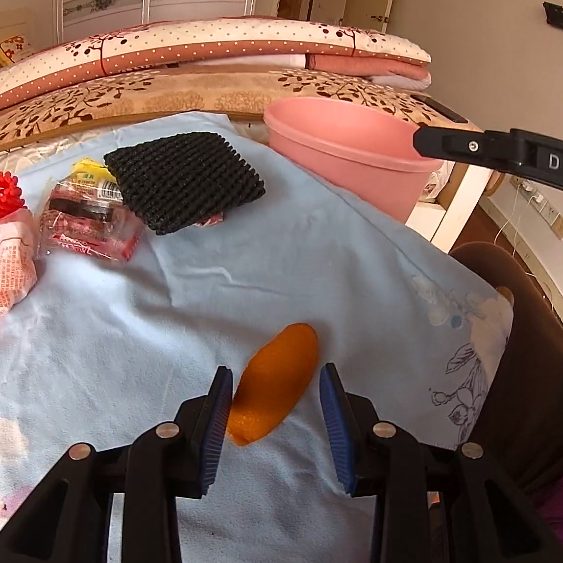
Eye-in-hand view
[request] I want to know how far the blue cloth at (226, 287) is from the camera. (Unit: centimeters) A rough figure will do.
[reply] The blue cloth at (226, 287) sits about 18 cm away.
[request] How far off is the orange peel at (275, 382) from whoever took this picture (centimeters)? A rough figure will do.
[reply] Its depth is about 12 cm.
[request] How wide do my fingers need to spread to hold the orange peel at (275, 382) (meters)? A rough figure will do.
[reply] Approximately 0.03 m.
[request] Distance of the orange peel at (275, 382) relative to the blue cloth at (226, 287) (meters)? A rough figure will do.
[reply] ~0.07 m
